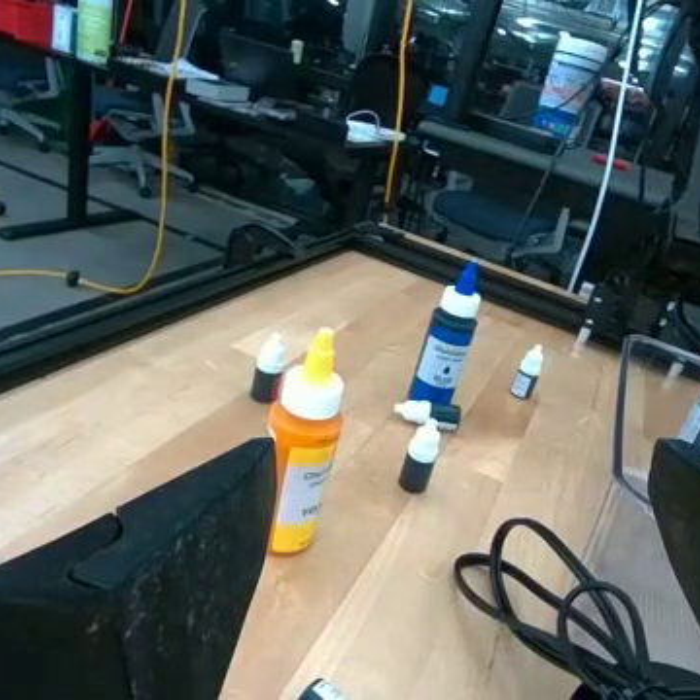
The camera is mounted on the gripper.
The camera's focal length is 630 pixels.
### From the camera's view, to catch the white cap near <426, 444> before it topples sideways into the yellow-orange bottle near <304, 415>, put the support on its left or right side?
left

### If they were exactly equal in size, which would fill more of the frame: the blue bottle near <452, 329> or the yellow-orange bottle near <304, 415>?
the yellow-orange bottle

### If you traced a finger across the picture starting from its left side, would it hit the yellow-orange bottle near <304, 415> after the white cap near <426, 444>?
no

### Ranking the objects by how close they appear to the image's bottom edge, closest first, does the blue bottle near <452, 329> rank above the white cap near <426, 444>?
no

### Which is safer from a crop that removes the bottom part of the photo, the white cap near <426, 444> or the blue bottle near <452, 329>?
the blue bottle

